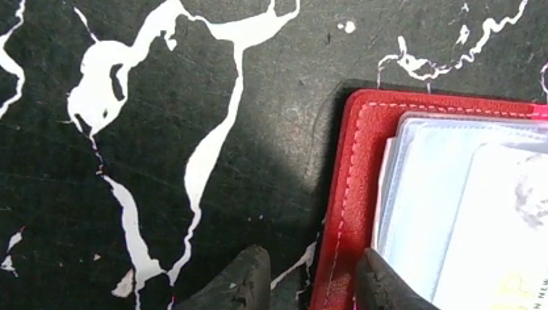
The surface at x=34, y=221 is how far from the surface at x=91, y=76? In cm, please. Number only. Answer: 3.5
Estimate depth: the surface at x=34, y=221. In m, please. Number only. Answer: 0.130
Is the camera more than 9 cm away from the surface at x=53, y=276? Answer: yes
